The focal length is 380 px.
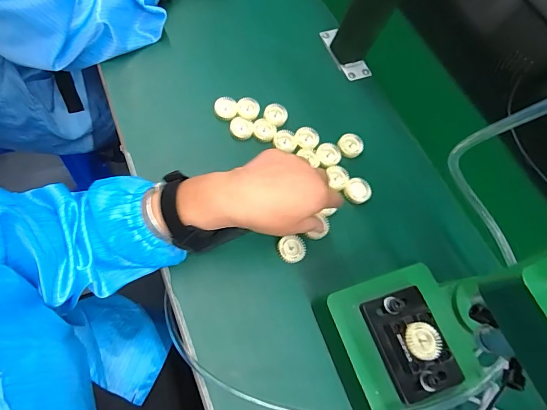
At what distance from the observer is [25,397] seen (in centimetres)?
24.2

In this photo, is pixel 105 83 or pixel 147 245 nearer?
pixel 147 245

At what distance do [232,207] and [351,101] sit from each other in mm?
317

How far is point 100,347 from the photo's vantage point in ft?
1.660

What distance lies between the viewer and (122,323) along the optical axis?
1.778 ft

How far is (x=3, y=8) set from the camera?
1.228 feet

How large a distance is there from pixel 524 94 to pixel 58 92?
44.76 inches

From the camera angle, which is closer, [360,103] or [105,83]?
[105,83]

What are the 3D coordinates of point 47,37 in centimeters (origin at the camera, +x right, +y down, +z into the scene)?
(-27.8, -20.6, 41.5)

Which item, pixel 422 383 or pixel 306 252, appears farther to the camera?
pixel 306 252

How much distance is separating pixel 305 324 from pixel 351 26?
1.329 ft

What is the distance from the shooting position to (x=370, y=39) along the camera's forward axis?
56.9 cm

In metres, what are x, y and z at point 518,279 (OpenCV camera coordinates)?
(0.122, 0.036, 0.225)

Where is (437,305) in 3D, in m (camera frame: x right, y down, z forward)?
(0.164, 0.101, 0.445)

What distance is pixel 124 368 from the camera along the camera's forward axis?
0.506 meters

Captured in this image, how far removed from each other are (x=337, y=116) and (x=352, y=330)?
284 millimetres

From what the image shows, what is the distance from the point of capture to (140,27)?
0.499 m

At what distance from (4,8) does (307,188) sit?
396mm

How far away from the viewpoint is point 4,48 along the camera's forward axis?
16.28 inches

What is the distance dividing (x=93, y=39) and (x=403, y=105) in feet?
1.551

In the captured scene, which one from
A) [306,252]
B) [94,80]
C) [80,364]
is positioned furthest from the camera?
[94,80]

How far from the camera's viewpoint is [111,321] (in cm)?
53.7

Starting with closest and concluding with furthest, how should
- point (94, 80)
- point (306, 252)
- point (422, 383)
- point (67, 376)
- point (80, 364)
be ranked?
point (67, 376) → point (80, 364) → point (422, 383) → point (306, 252) → point (94, 80)
